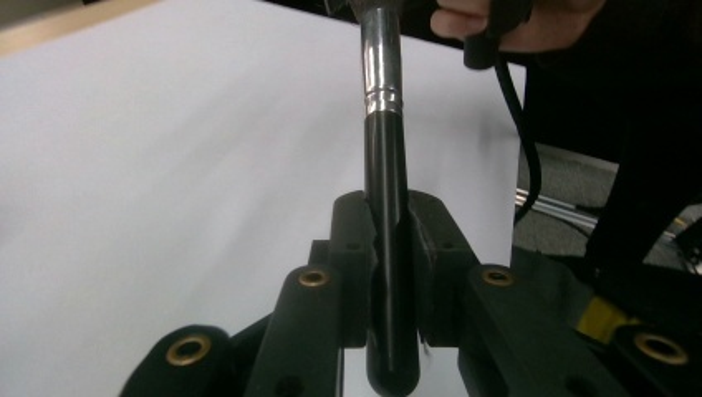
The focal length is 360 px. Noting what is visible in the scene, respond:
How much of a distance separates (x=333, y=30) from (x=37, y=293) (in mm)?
435

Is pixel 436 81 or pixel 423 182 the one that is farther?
pixel 436 81

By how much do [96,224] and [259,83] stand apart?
208mm

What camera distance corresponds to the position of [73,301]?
0.623 ft

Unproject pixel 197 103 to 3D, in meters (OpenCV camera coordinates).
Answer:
(-0.142, -0.088, 0.331)

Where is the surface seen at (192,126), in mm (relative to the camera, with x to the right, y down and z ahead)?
(-136, -62, 307)

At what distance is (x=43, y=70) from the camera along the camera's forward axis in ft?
1.12

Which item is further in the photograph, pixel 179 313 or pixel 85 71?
pixel 85 71

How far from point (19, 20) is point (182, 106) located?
5.163ft

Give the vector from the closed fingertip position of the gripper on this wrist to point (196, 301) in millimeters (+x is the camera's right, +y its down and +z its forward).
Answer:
(-96, 50, 85)

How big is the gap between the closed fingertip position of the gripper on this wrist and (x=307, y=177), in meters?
0.17

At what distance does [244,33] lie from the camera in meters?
0.45

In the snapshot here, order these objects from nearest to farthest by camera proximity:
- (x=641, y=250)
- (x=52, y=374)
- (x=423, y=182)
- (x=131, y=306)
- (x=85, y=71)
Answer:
(x=52, y=374)
(x=131, y=306)
(x=423, y=182)
(x=85, y=71)
(x=641, y=250)

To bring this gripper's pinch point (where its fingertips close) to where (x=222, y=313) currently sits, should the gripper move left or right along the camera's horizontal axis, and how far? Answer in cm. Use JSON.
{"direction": "left", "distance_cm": 8.0}

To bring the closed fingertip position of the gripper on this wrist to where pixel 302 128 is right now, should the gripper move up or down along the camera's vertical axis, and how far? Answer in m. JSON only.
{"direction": "up", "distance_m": 0.071}

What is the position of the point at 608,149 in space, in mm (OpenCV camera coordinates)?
(930, -176, 1287)

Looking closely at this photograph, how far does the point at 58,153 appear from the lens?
10.48 inches

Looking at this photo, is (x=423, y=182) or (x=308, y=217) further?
(x=423, y=182)

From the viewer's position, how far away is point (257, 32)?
45.6 cm

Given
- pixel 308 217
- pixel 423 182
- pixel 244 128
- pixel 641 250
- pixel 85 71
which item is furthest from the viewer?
pixel 641 250

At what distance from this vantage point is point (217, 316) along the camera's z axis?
0.636ft

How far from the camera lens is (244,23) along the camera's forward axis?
1.544 ft

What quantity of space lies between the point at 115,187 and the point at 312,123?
16.5 cm

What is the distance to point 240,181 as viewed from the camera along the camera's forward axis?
0.879ft

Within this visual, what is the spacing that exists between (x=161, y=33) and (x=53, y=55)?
4.37 inches

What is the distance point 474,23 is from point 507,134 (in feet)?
0.54

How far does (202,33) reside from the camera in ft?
1.43
